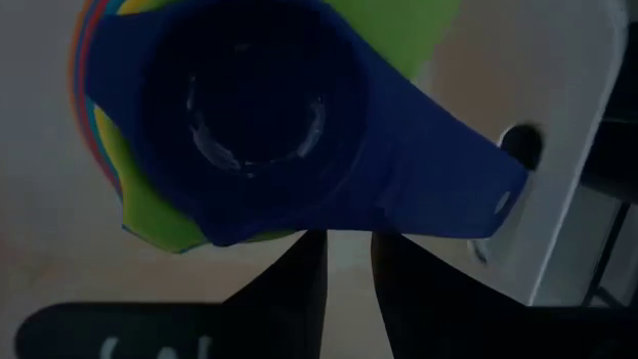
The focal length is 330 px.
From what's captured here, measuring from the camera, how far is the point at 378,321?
22.0 centimetres

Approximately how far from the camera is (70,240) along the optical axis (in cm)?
14.6

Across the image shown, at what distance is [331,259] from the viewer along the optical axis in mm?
193

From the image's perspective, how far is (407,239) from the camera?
3.53 inches

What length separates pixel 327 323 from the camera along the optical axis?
0.675ft

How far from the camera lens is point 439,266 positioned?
0.241 feet

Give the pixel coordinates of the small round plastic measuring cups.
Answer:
[248,107]

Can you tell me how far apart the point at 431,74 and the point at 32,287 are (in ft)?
0.729

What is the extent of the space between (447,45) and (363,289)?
153mm

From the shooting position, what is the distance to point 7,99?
4.99 inches

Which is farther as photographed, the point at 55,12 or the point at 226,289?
the point at 226,289

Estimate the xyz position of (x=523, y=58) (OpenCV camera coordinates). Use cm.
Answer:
(12.9, -7.6, 20.6)

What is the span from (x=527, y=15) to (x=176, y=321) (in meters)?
0.245

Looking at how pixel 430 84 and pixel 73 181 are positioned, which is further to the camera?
pixel 430 84

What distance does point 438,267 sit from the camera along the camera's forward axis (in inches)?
2.87

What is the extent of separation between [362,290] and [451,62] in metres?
0.147

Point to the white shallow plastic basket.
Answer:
(580, 148)

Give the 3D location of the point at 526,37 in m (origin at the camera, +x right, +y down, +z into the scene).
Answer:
(0.129, -0.088, 0.203)
